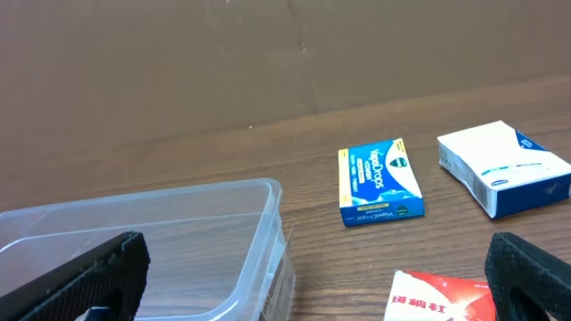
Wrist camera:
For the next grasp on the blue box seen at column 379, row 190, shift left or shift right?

Right

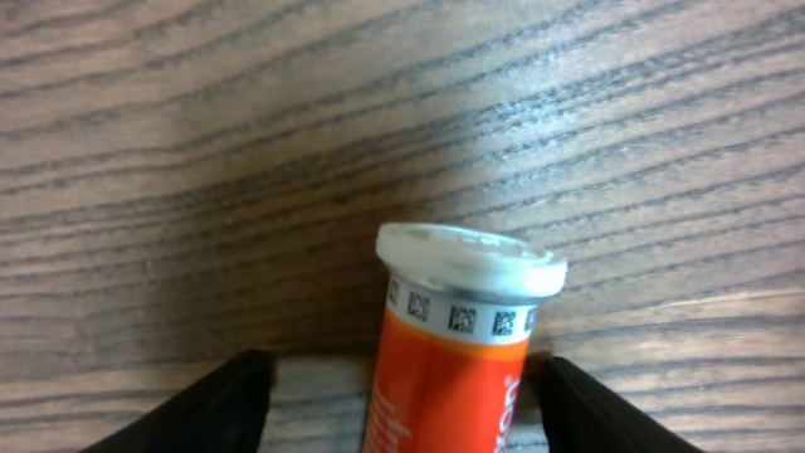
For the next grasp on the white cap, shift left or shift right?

Right

